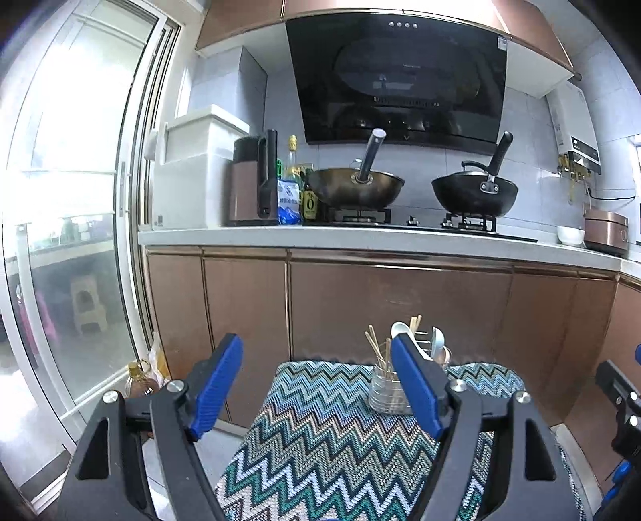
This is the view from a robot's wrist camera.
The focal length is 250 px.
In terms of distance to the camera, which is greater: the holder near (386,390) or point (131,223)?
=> point (131,223)
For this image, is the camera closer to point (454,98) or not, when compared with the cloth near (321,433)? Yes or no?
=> no
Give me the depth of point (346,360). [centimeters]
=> 60.6
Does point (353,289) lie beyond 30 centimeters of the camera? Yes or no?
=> yes
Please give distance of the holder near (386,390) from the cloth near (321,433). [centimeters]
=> 14.2
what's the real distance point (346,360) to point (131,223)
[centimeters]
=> 97.7
